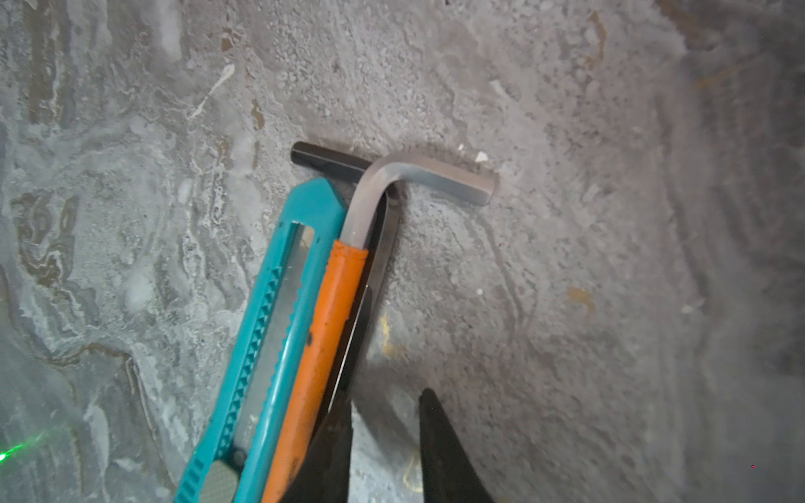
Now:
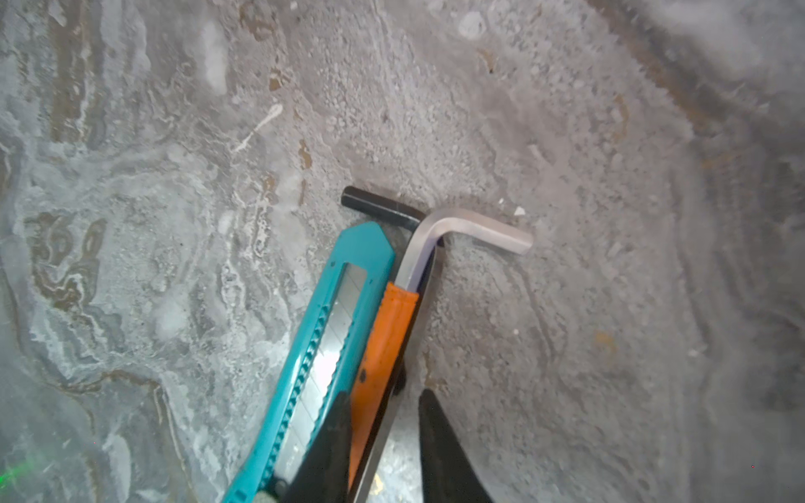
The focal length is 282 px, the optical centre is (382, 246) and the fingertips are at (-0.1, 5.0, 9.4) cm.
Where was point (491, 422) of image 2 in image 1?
[454, 391]
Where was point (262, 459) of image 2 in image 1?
[218, 428]
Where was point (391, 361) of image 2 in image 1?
[340, 324]
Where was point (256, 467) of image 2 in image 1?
[212, 436]
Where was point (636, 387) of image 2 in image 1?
[618, 351]
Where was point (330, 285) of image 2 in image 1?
[278, 247]
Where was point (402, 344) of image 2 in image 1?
[352, 305]
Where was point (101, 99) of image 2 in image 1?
[70, 77]
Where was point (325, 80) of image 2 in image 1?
[275, 33]
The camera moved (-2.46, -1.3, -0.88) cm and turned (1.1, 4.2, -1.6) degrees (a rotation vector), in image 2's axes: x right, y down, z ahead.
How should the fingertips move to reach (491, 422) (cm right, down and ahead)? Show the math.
Match in image 1: (454, 391)
Lens distortion: small
With the camera's turn undone = (454, 391) rotated by (-1.1, -4.2, 1.6) degrees = (429, 397)
Shift in x = 429 − 491 = -62 px
Pixels from centre = 429 − 382 = 47 px
Depth = (focal length × move right − pixels from centre × move ahead) / shift = (282 × (-2.46) − 47 × (-0.88)) / (-62) = (-693.72 − (-41.36)) / (-62) = -652.36 / (-62) = 10.5 cm
Right of the camera ≈ 4.1 cm
Down from the camera ≈ 6.2 cm
Offset = (right, down, depth) − fingertips = (4.1, 6.2, 10.5) − (-0.1, 5.0, 9.4) = (4.2, 1.2, 1.1) cm
If I closed now, would that point be between the fingertips? maybe
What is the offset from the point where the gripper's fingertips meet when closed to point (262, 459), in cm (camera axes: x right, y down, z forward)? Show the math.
Match in image 1: (218, 428)
Lens distortion: small
With the camera's turn undone = (218, 428) rotated by (-1.1, -4.2, 1.6) degrees = (181, 440)
Shift in x = 181 − 262 = -81 px
Pixels from centre = 181 − 382 = -201 px
Depth = (focal length × move right − pixels from centre × move ahead) / shift = (282 × (-2.46) − (-201) × (-0.88)) / (-81) = (-693.72 − 176.88) / (-81) = -870.6 / (-81) = 10.7 cm
Right of the camera ≈ -4.6 cm
Down from the camera ≈ 7.6 cm
Offset = (right, down, depth) − fingertips = (-4.6, 7.6, 10.7) − (-0.1, 5.0, 9.4) = (-4.5, 2.6, 1.3) cm
If I closed now, would that point be between the fingertips? no
